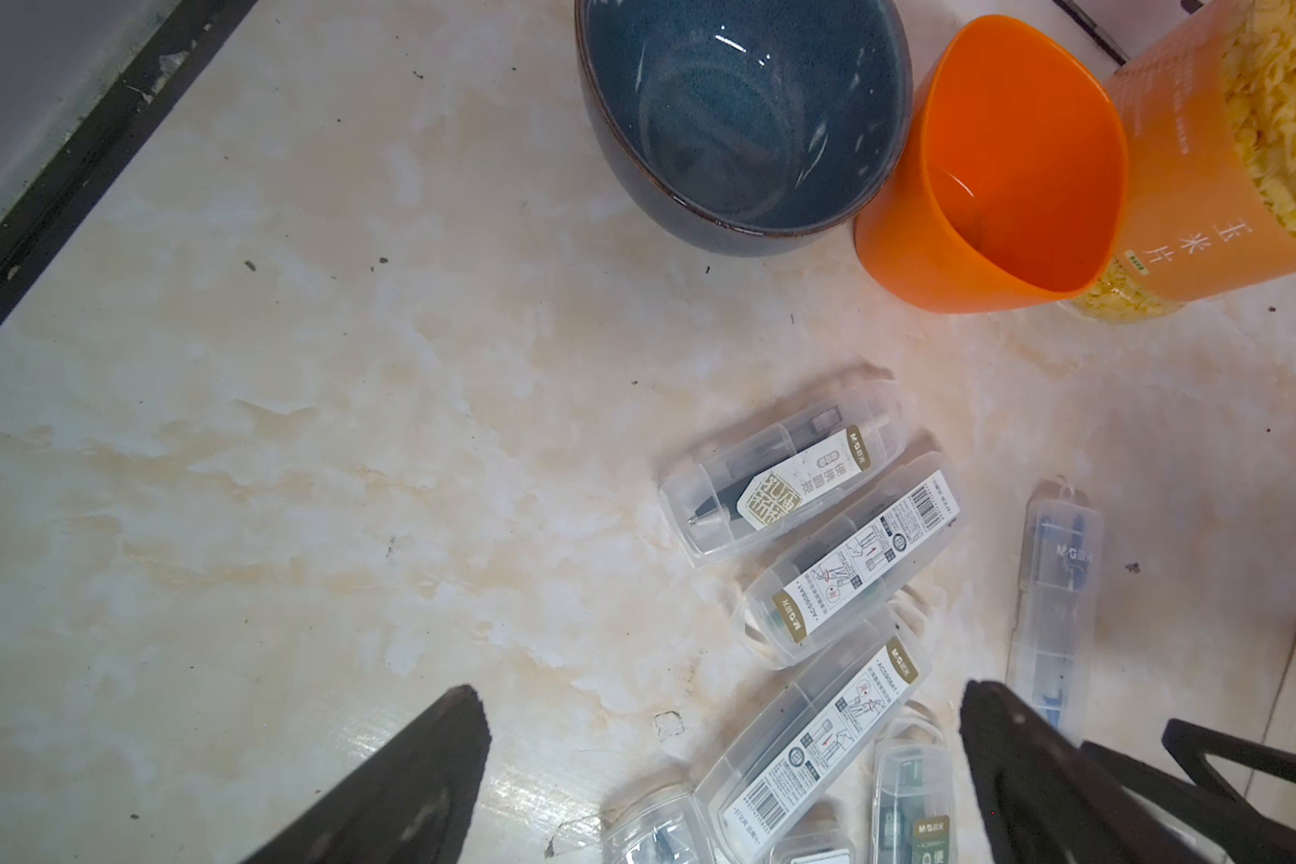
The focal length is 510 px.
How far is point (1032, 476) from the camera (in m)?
0.305
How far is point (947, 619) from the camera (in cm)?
28.2
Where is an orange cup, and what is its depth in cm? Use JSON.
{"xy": [991, 221], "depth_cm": 29.2}
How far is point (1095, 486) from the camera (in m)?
0.319
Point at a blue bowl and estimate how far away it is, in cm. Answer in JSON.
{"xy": [749, 102], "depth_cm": 25.3}
